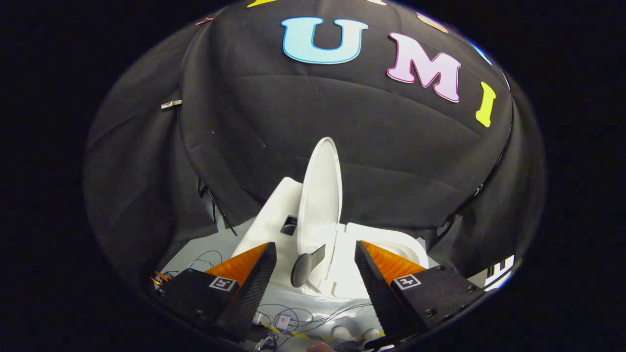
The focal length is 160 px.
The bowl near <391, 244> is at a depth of 60 cm.
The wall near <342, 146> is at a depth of 65 cm.
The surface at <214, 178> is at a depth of 79 cm.
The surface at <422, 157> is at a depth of 62 cm.
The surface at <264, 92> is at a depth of 51 cm.
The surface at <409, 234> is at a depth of 103 cm.
